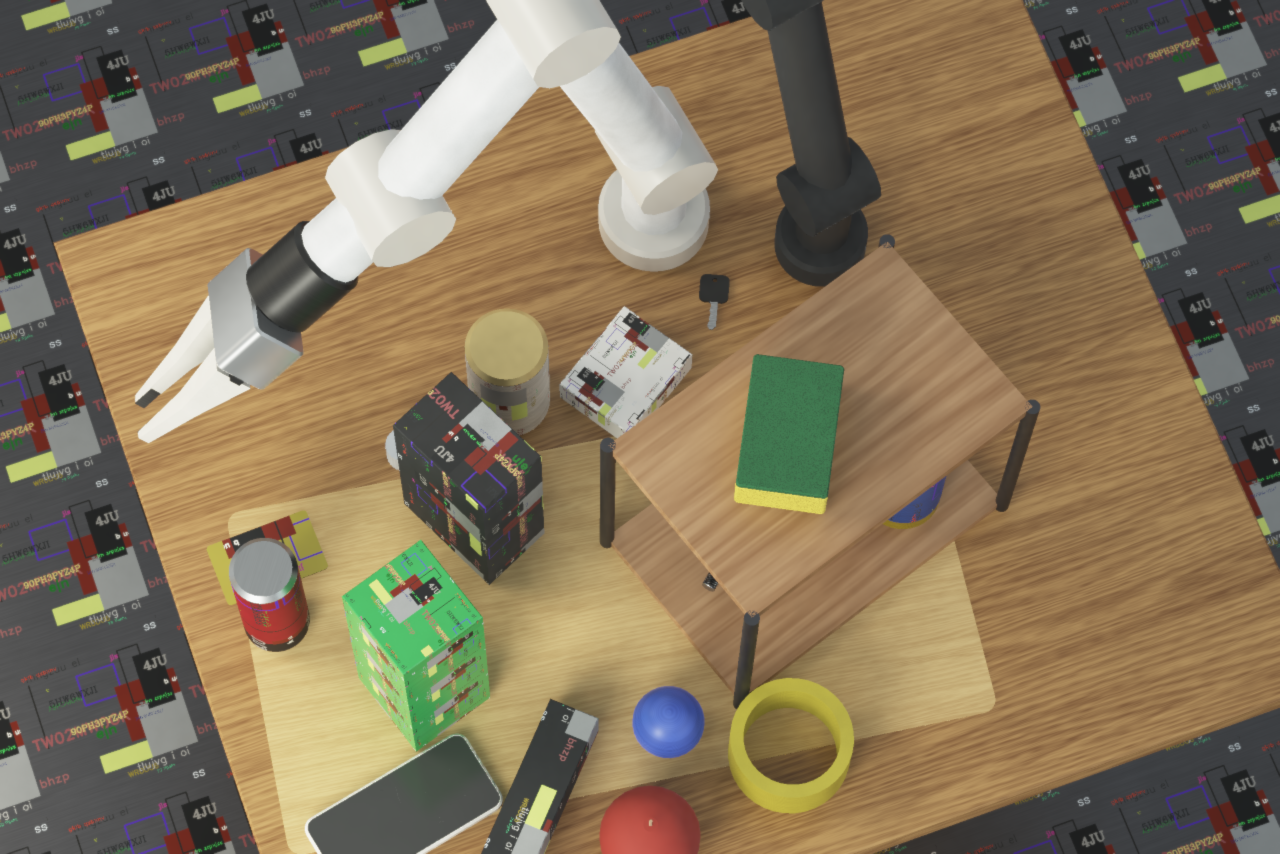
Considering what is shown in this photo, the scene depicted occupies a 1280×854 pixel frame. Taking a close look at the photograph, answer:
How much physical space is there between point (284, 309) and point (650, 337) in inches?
14.07

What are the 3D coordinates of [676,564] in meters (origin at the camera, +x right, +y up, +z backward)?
(0.029, -0.110, -2.903)

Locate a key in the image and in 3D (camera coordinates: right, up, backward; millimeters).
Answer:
(714, 294), at (62, 110, -2996)

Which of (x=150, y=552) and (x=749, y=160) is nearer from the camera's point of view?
(x=749, y=160)

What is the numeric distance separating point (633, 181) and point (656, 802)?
0.492 metres

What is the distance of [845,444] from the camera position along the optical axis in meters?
2.716

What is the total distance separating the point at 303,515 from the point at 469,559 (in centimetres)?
14.4

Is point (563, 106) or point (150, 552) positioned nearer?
point (563, 106)

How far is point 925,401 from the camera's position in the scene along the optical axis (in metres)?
2.729

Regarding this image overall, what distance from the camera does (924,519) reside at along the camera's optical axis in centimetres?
290.9

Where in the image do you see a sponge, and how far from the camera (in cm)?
(789, 434), 267.5 cm

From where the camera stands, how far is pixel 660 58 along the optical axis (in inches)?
121.11

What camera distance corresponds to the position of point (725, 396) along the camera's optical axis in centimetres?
272.8

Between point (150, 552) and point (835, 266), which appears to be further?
point (150, 552)

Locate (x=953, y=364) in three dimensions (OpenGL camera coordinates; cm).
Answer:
(23.8, 4.7, -274.0)

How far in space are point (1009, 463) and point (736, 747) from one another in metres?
0.309

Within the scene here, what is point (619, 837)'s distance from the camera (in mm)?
2768

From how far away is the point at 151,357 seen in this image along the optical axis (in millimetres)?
2973

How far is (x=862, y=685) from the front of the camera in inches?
113.41
